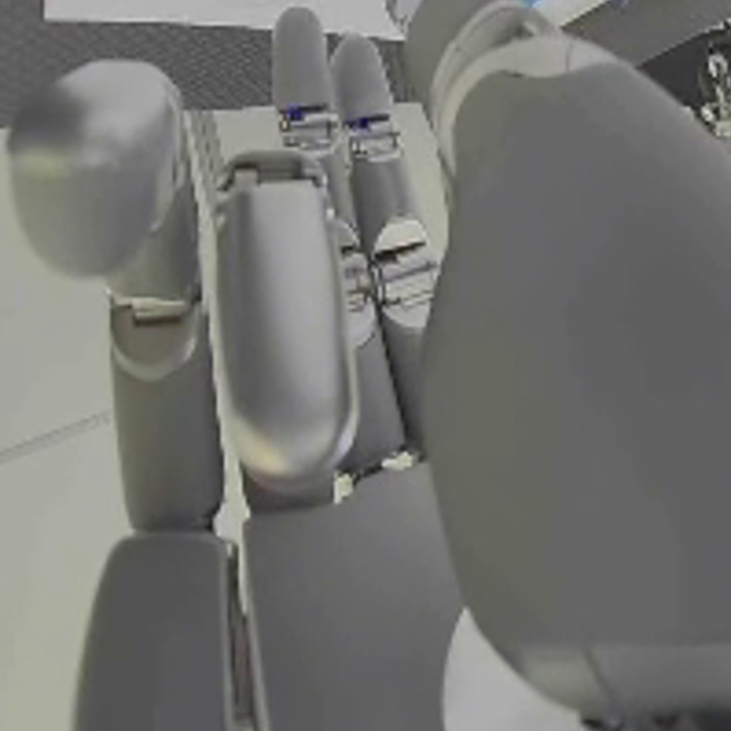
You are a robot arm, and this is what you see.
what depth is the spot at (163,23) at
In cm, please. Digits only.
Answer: 21.5
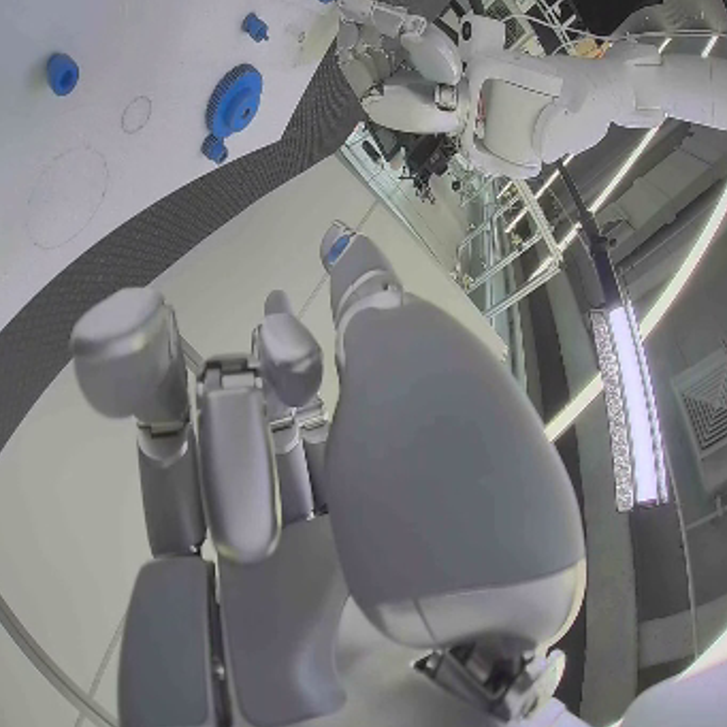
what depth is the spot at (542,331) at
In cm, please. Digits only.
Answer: 229.5
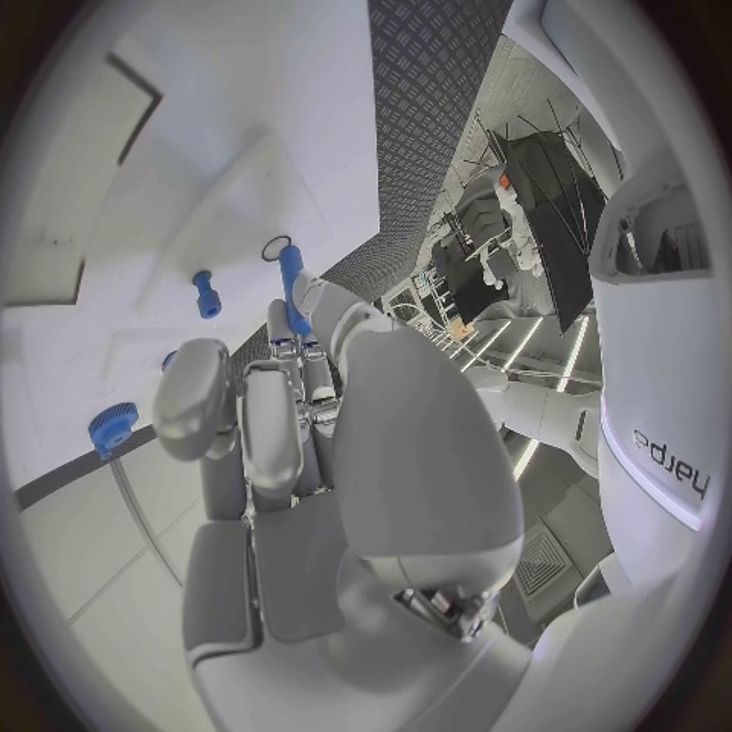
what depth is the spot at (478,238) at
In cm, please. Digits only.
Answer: 125.8
